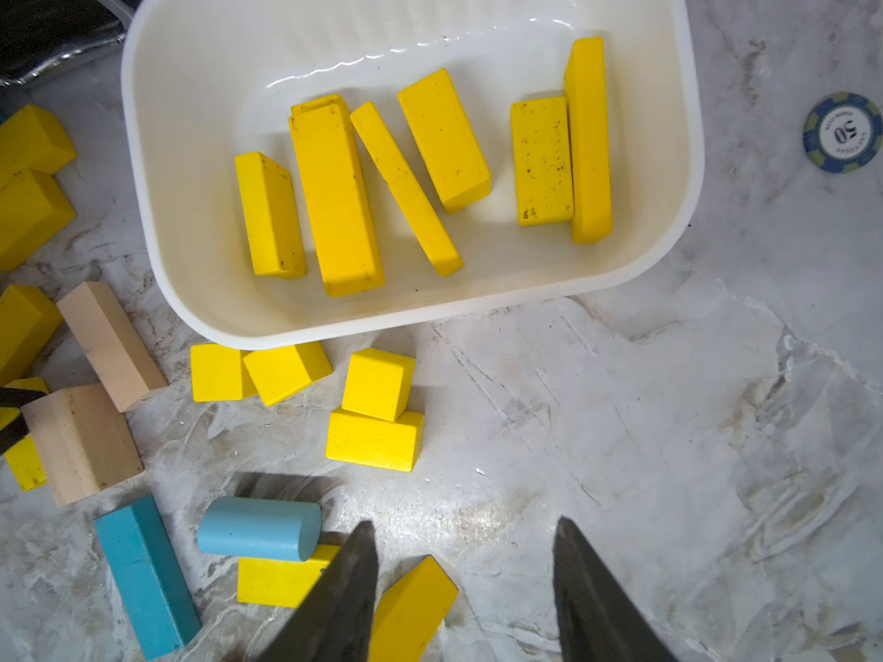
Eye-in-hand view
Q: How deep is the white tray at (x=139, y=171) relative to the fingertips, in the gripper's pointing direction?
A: 11.3cm
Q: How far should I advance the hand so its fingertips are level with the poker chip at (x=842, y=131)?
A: 16.6cm
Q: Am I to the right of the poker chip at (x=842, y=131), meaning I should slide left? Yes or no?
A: no
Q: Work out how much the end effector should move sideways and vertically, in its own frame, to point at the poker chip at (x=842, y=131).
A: 20.5cm to the right; 8.8cm up
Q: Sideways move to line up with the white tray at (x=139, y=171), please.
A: 14.7cm to the left
